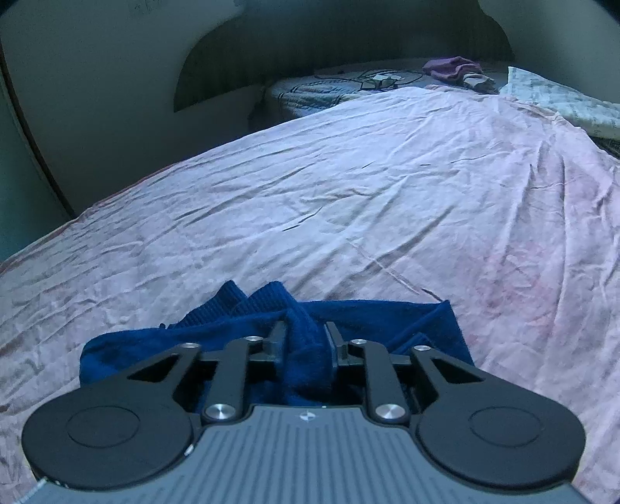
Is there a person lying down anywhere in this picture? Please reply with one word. No
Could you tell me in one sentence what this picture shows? A dark gripper holds a bunched blue garment over a bed with a wrinkled pale pinkish sheet, with a dark curved headboard and some pillows or folded fabrics in the background.
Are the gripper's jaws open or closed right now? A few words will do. Nearly closed, pinching fabric
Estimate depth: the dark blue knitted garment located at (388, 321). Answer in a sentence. In camera coordinates, the dark blue knitted garment located at (388, 321) has a depth of 16.6 cm.
